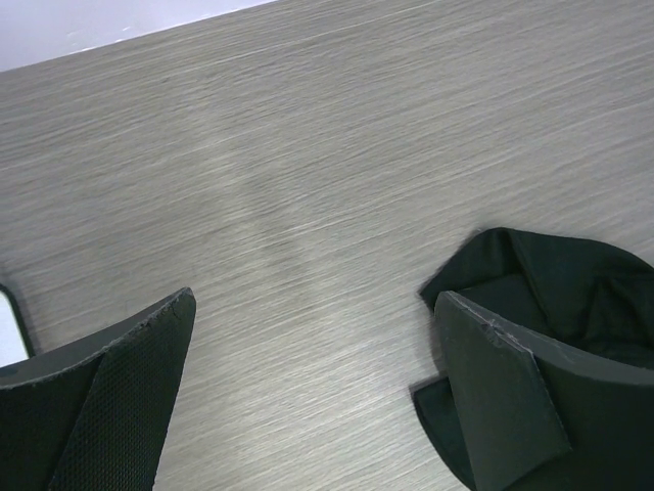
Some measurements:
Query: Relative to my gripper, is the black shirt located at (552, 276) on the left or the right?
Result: It's right for the black shirt located at (552, 276).
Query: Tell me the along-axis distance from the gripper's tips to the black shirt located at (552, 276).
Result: About 128 millimeters along the axis.
